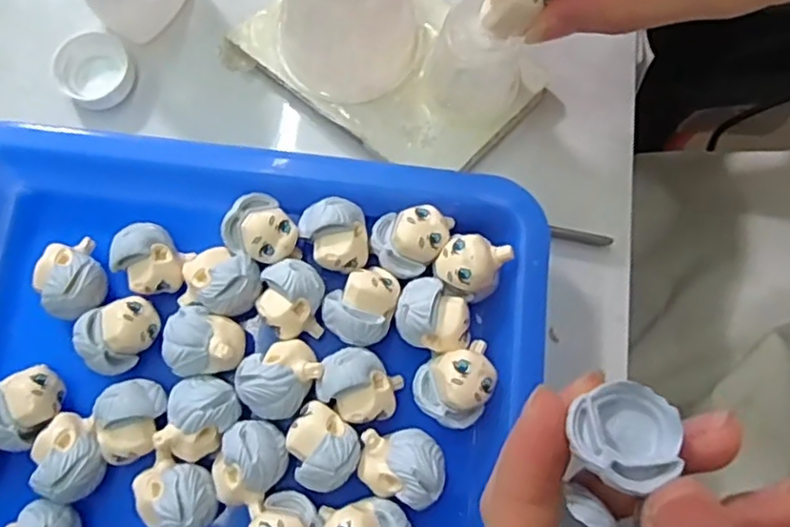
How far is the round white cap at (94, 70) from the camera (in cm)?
26.3
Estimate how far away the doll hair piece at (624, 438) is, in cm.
14.3
